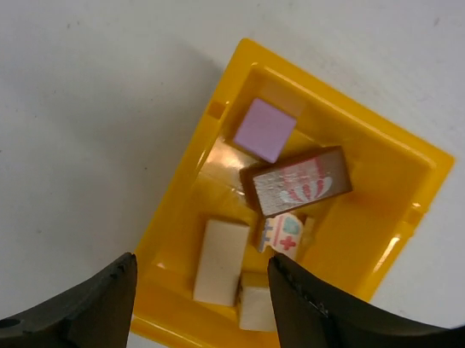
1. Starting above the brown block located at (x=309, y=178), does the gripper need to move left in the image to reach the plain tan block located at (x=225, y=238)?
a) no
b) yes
b)
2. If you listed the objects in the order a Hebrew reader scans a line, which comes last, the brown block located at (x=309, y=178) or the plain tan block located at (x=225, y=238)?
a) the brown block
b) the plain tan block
b)
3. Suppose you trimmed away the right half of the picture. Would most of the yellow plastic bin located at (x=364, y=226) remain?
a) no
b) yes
a)
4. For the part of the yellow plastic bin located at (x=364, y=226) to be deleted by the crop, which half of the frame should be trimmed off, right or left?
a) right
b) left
a)
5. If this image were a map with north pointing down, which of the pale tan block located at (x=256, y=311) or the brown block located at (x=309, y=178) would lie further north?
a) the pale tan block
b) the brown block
a)
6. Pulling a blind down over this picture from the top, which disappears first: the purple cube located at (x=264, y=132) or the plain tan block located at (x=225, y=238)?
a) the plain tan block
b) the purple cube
b)
